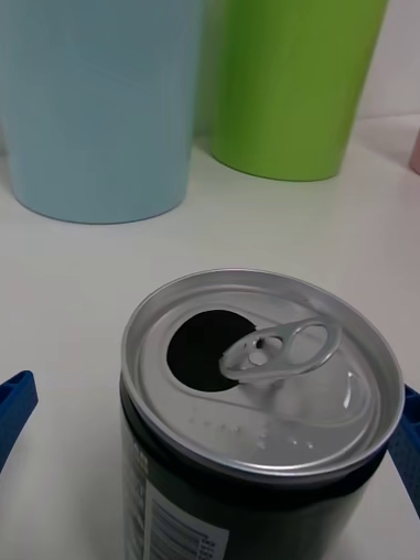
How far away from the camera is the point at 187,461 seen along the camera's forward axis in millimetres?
68

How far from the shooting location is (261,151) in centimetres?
42.2

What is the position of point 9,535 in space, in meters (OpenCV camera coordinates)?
(-0.067, 0.086, 0.147)

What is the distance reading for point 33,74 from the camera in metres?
0.265

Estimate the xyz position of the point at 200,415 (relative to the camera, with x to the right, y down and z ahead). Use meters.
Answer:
(-0.002, 0.022, 0.073)

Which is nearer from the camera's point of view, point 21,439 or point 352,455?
point 352,455

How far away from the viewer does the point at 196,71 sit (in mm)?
319

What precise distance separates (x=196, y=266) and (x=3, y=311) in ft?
0.399

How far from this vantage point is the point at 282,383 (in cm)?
8.1

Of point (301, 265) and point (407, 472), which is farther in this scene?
point (301, 265)

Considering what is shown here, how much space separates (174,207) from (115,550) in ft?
0.856

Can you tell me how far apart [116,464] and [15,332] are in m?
0.096

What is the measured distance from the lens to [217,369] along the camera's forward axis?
0.271 feet

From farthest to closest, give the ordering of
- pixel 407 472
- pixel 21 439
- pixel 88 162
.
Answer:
pixel 88 162 > pixel 21 439 > pixel 407 472

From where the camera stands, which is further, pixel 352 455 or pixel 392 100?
pixel 392 100

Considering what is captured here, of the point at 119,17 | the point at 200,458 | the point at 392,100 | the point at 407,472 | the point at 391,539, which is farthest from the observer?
the point at 392,100

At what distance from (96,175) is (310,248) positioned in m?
0.166

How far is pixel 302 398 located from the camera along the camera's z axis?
0.078 m

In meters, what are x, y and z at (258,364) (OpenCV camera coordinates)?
(0.009, 0.016, 0.086)

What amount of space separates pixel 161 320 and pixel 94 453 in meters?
0.110

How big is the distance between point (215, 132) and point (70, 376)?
13.14 inches

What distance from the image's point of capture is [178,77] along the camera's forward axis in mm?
296

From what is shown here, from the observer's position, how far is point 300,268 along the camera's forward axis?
0.303m
